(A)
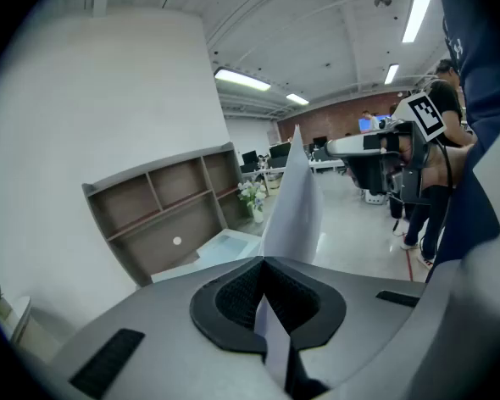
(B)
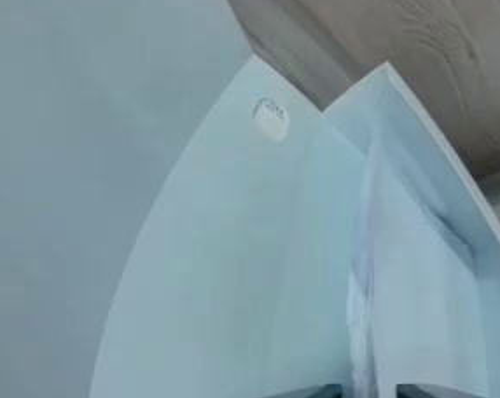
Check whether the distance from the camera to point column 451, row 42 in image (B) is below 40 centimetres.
Yes.
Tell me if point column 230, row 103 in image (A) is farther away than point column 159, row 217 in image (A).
Yes.
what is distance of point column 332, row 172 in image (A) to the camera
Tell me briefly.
The camera is 411 centimetres from point column 332, row 172 in image (A).
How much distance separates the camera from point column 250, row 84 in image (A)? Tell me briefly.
I'd estimate 187 centimetres.
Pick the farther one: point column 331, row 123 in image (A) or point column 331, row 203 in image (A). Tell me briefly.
Point column 331, row 123 in image (A) is the more distant one.
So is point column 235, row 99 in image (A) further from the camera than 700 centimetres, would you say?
No.
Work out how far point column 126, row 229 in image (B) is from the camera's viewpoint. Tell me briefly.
Roughly 9 centimetres from the viewpoint.
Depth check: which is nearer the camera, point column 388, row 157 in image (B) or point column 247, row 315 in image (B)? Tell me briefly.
That would be point column 247, row 315 in image (B).
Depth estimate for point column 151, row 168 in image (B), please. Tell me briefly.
It's 10 centimetres away.
